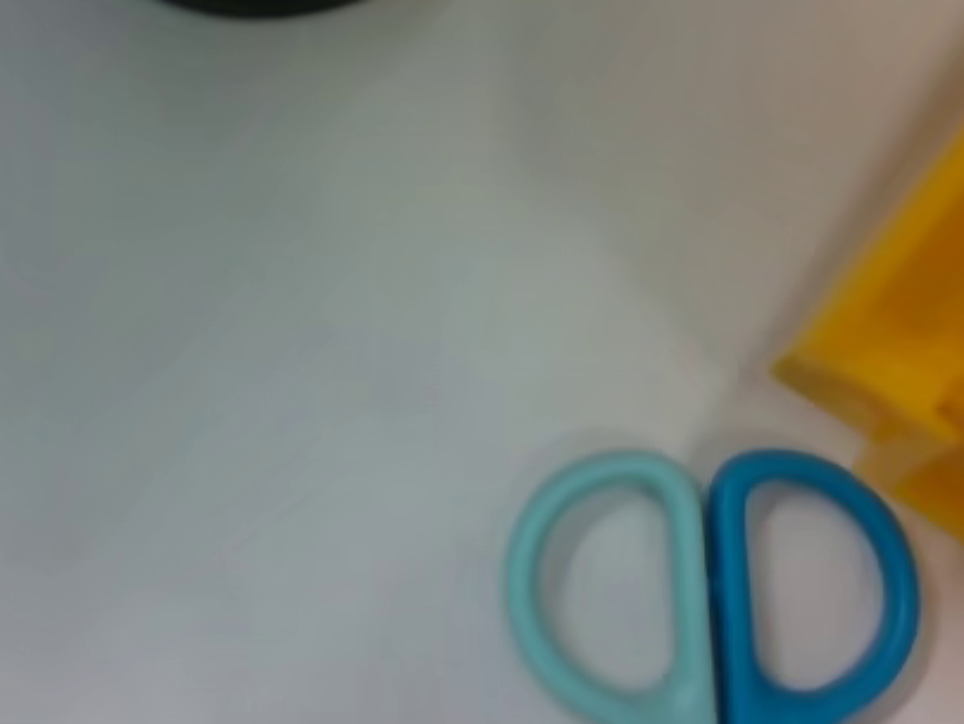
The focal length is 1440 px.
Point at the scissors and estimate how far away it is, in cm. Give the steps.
Pixel: (720, 722)
Edge pixels: (510, 619), (919, 619)
Apparent span = 919 - 510 = 409 px
Actual span ≈ 5.2 cm
Depth = focal length × actual span / apparent span = 1440 × 5.2 / 409 = 18.3 cm
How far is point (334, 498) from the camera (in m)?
0.19
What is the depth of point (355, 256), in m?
0.20
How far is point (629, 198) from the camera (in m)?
0.20
